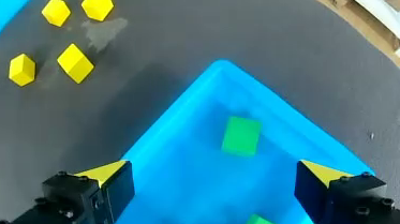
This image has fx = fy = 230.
(1) How far should the jaws open to grab the green cubes located at (239, 135)? Tell me briefly.
Solution: Looks like 3.1cm.
(2) Tell me the distance from the viewpoint to the green cubes located at (239, 135). Tell me briefly.
Solution: 19.6cm or so.
